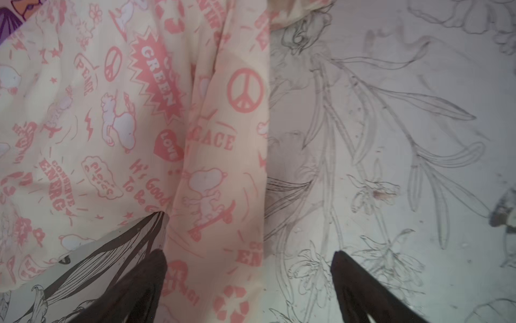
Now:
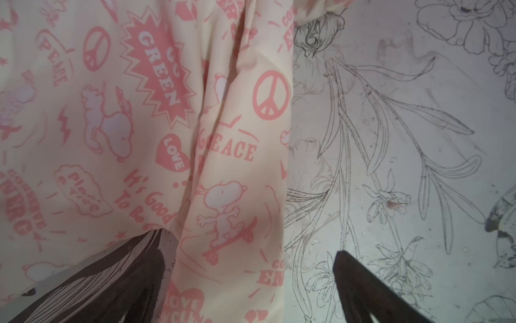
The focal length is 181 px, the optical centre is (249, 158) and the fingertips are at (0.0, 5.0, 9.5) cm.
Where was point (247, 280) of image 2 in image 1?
[226, 258]
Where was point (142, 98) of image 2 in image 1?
[143, 100]
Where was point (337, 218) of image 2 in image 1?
[320, 208]
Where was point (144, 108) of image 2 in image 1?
[145, 108]
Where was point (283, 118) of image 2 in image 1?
[259, 110]
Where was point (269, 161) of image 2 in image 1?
[247, 150]
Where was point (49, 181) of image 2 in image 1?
[78, 170]
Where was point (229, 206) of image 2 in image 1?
[211, 190]
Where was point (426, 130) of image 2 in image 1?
[417, 117]
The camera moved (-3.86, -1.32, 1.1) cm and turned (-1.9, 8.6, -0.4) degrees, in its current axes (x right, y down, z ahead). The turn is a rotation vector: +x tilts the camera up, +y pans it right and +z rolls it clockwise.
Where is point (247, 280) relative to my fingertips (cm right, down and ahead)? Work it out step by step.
Match in image 1: (226, 258)
Lens distortion: small
With the camera's turn undone = (226, 258) rotated by (1.9, -8.6, 0.4) degrees = (198, 253)
Parallax in x = 198 − 247 = -49 px
Pixels from centre = 198 − 249 = -51 px
Depth = (focal length × move right − pixels from centre × move ahead) ÷ parallax = (181 × (-3.86) − (-51) × 1.1) ÷ (-49) = (-698.66 − (-56.1)) ÷ (-49) = -642.56 ÷ (-49) = 13.1 cm
Right of the camera ≈ -0.2 cm
Down from the camera ≈ 8.3 cm
From the fingertips = (right, down, depth) − fingertips = (-0.2, 8.3, 13.1) − (0.0, 5.0, 9.5) = (-0.2, 3.3, 3.6) cm
Would closing now pinch that exact spot? no
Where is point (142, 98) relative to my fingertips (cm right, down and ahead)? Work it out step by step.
Match in image 1: (143, 100)
Lens distortion: small
With the camera's turn undone = (143, 100) rotated by (1.9, -8.6, 0.4) degrees = (102, 86)
Parallax in x = 102 − 142 = -40 px
Pixels from centre = 102 − 249 = -147 px
Depth = (focal length × move right − pixels from centre × move ahead) ÷ parallax = (181 × (-3.86) − (-147) × 1.1) ÷ (-40) = (-698.66 − (-161.7)) ÷ (-40) = -536.96 ÷ (-40) = 13.4 cm
Right of the camera ≈ -8.0 cm
Down from the camera ≈ -4.1 cm
From the fingertips = (right, down, depth) − fingertips = (-8.0, -4.1, 13.4) − (0.0, 5.0, 9.5) = (-8.0, -9.1, 3.9) cm
Would closing now pinch that exact spot? no
